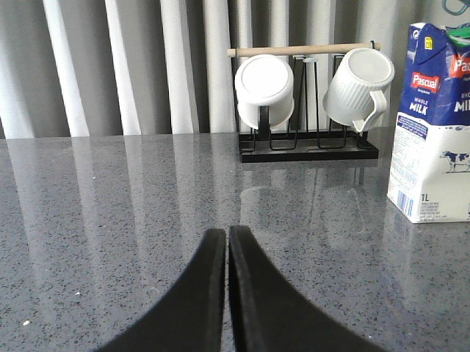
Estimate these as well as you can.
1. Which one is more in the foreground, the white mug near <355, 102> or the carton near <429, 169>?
the carton
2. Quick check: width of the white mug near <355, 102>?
8.6 cm
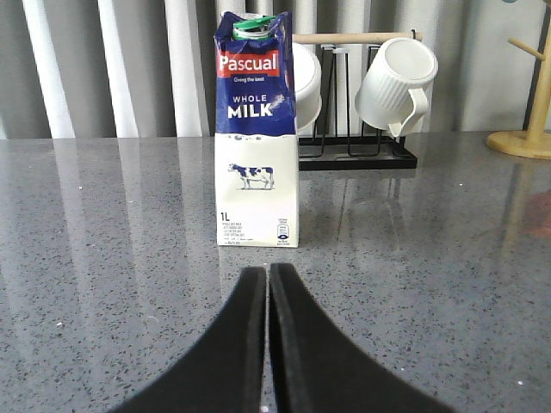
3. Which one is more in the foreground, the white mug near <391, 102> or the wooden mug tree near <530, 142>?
the white mug
